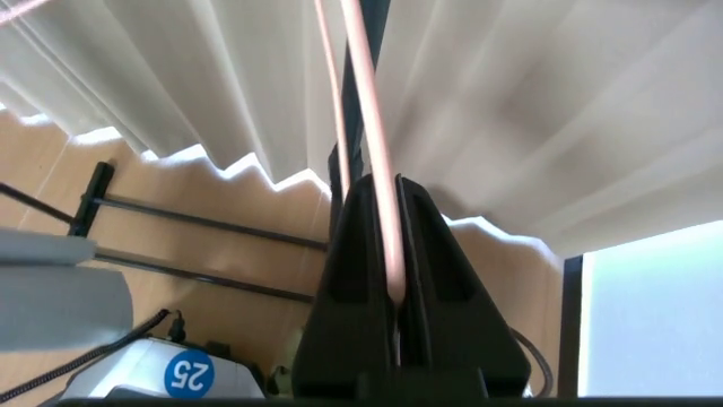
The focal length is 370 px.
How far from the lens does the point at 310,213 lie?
109.4 centimetres

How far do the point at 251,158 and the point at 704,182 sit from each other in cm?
106.5

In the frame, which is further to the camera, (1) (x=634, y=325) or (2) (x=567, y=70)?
(1) (x=634, y=325)

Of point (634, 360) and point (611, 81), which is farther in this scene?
point (634, 360)

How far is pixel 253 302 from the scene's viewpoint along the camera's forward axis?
1010 mm

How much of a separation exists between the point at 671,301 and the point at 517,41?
634 millimetres

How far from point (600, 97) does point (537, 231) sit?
60.4 cm

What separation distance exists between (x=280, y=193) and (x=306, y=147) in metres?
0.228

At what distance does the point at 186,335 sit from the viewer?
0.969 meters

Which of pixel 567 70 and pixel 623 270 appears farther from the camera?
pixel 623 270

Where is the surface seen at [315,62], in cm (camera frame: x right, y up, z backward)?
(-7.2, 23.9, -63.4)

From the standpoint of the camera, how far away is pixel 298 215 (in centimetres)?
108.9

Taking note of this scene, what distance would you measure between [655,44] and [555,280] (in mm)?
817

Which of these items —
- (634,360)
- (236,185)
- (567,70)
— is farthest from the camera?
(236,185)

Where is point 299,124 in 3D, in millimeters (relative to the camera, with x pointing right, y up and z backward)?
(-130, 174, -833)

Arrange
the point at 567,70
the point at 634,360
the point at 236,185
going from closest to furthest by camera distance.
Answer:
the point at 567,70
the point at 634,360
the point at 236,185

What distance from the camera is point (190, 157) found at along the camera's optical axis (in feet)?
3.585

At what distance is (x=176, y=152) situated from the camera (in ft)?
3.476

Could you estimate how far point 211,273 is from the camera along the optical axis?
1016mm

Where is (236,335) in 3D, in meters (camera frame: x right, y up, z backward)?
(-0.324, -0.358, -0.983)

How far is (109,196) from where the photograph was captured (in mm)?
1047

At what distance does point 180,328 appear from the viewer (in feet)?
3.009

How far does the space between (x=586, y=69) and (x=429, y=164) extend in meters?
0.385
